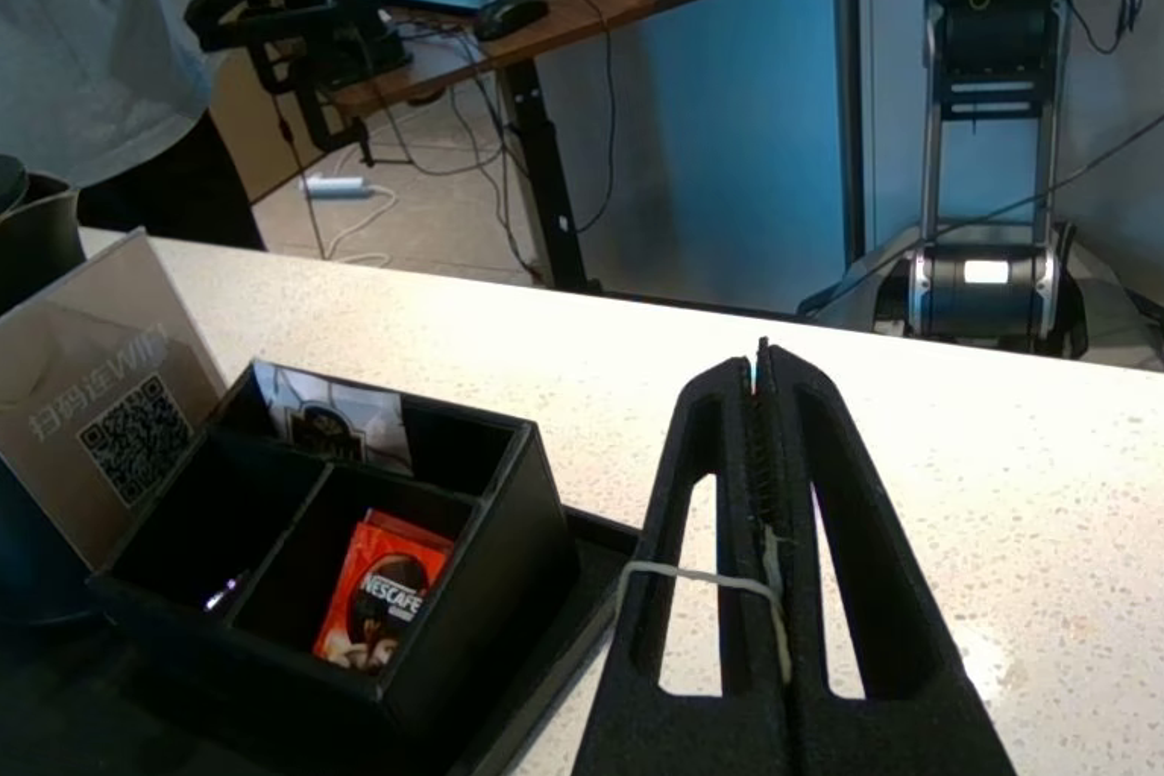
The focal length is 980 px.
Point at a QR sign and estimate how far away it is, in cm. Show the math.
Pixel: (135, 441)
Opposite edges: (102, 471), (178, 409)
Size in pixels = sqrt((178 - 102)^2 + (471 - 409)^2) = 98 px
Real size ≈ 4.3 cm
Depth = focal length * real size / size in pixels = 980 * 4.3 / 98 = 43.0 cm
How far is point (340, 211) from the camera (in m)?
2.621
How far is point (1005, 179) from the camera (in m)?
1.296
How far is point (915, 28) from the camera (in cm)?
142.8
